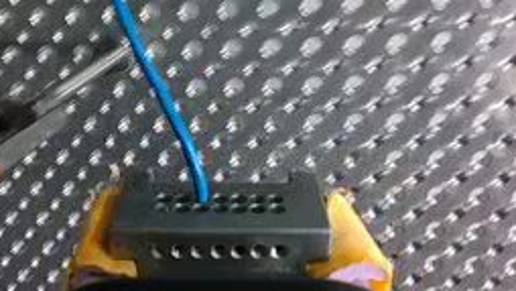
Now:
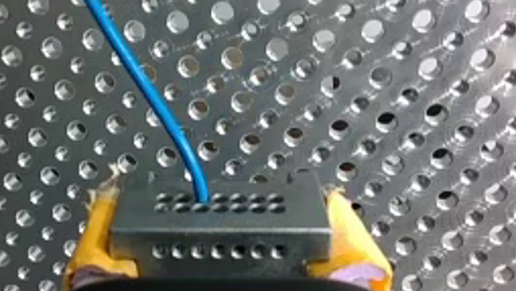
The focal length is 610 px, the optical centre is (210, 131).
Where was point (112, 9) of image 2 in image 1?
hidden
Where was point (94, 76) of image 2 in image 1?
hidden
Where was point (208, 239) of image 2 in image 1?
moved
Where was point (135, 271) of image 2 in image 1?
moved
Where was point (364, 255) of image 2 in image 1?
on the gripper
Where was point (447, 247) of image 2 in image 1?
out of view
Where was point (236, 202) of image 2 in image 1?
on the gripper
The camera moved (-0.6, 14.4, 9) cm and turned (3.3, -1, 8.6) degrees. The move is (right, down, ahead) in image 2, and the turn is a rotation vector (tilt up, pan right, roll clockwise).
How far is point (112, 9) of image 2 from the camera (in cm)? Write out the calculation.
In image 1: hidden, so can't triangulate
Estimated depth ≈ 26.7 cm
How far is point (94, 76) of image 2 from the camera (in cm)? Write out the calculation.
In image 1: hidden, so can't triangulate
Estimated depth ≈ 27.8 cm
